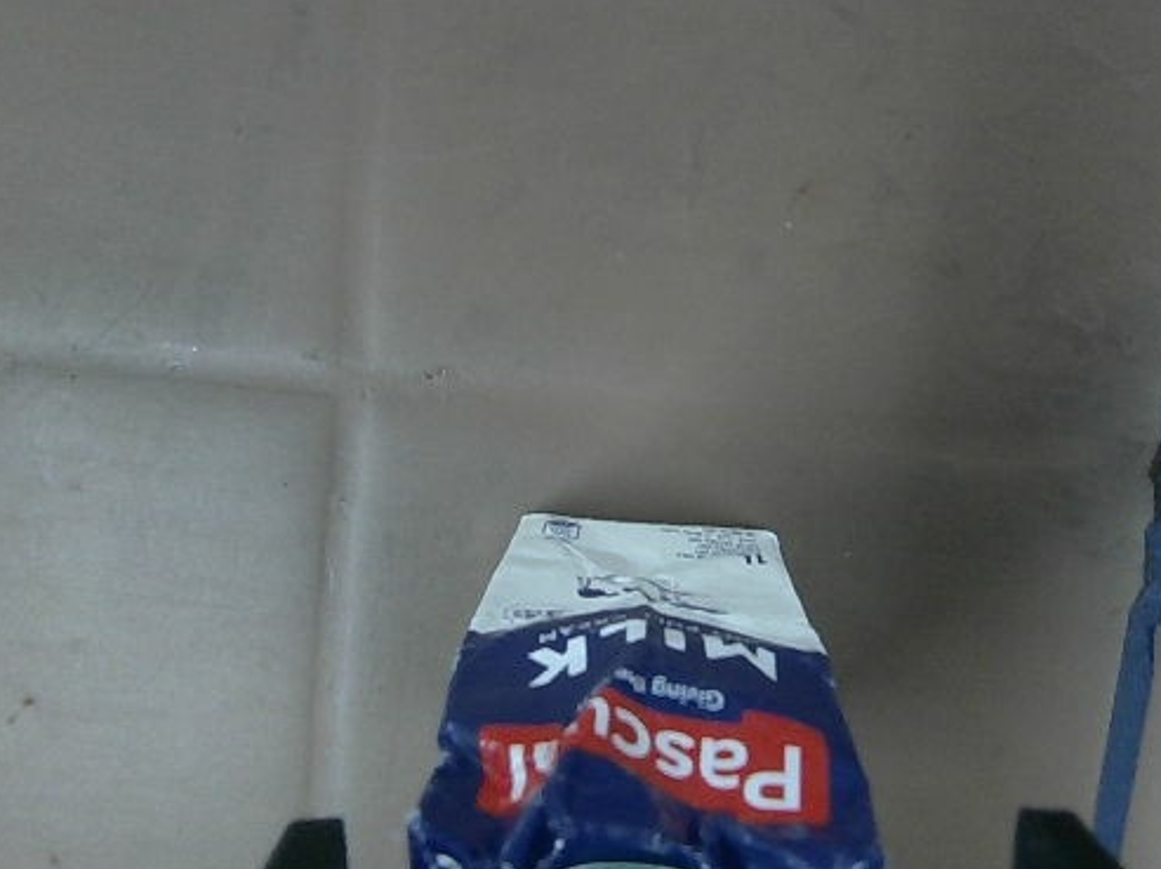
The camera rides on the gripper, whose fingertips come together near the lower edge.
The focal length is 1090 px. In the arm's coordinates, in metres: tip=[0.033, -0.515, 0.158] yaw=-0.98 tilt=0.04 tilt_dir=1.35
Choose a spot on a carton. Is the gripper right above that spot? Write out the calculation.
Carton: pixel (648, 823)
Where the gripper would land: (675, 842)
Offset right in the image ≈ -0.004 m
Offset up in the image ≈ 0.010 m
Image right, in the arm's axes = (cos(yaw), sin(yaw)) = (cos(-0.98), sin(-0.98)) = (0.557, -0.830)
Image up, in the arm's axes = (-sin(yaw), cos(yaw)) = (0.830, 0.557)
Move = offset right × image right + offset up × image up = -0.004 × (0.557, -0.830) + 0.010 × (0.830, 0.557) = (0.006, 0.009) m
Target = tip + move = (0.033, -0.515) + (0.006, 0.009) = (0.039, -0.506) m
Length of the move = √(0.006² + 0.009²) = 0.011 m
Lined up (within 0.02 m)? 0.011 < 0.02, so yes
